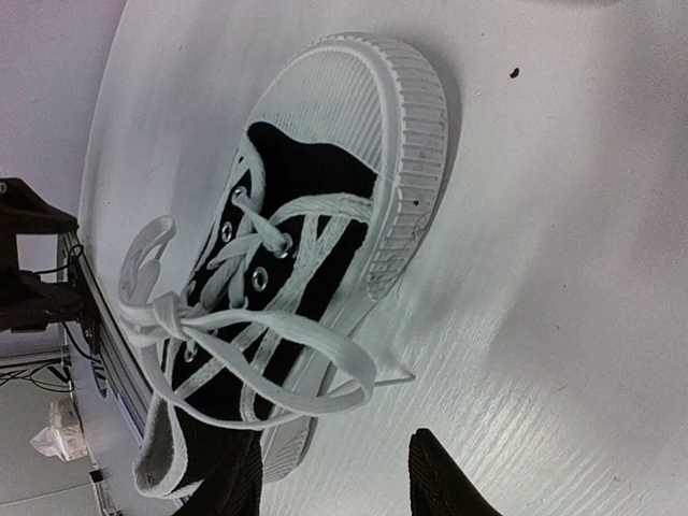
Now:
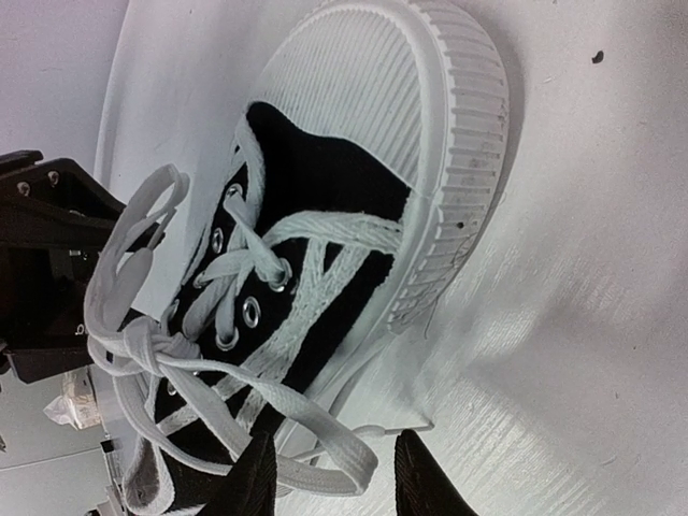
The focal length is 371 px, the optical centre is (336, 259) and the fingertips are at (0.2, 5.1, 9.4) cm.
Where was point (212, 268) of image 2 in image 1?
[223, 252]
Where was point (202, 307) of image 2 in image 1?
[217, 282]
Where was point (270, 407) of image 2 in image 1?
[284, 343]
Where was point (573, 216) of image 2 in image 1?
[503, 193]
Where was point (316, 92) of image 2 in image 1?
[306, 112]
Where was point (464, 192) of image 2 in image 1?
[417, 177]
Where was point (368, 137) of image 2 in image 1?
[345, 140]
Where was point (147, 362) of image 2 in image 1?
[173, 326]
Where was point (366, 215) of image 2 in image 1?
[346, 194]
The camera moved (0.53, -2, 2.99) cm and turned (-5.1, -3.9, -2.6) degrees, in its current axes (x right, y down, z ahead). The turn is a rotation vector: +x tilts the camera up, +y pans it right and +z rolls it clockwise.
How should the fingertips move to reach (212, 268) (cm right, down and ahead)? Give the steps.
In image 1: (223, 252)
Lens distortion: small
Without the rotation = (223, 252) rotated by (5.1, 3.9, 2.6) degrees = (251, 215)
Shift in y = 215 - 268 = -53 px
Pixels from centre = 215 - 259 = -44 px
Depth = (focal length * move down - pixels from centre * move ahead) / shift = (371 * (-2) - (-44) * 2.99) / (-53) = (-742 - (-131.56)) / (-53) = -610.44 / (-53) = 11.5 cm
Right of the camera ~ -4.0 cm
Down from the camera ~ 0.3 cm
Offset = (right, down, depth) - fingertips = (-4.0, 0.3, 11.5) - (0.2, 5.1, 9.4) = (-4.2, -4.8, 2.1) cm
Is that point where the fingertips would close? no
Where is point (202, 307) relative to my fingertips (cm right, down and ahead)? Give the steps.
In image 1: (217, 282)
Lens distortion: small
Without the rotation = (217, 282) rotated by (5.1, 3.9, 2.6) degrees = (244, 244)
Shift in y = 244 - 307 = -63 px
Pixels from centre = 244 - 259 = -15 px
Depth = (focal length * move down - pixels from centre * move ahead) / shift = (371 * (-2) - (-15) * 2.99) / (-63) = (-742 - (-44.85)) / (-63) = -697.15 / (-63) = 11.1 cm
Right of the camera ~ -4.2 cm
Down from the camera ~ 1.5 cm
Offset = (right, down, depth) - fingertips = (-4.2, 1.5, 11.1) - (0.2, 5.1, 9.4) = (-4.4, -3.6, 1.7) cm
Is that point where the fingertips would close? no
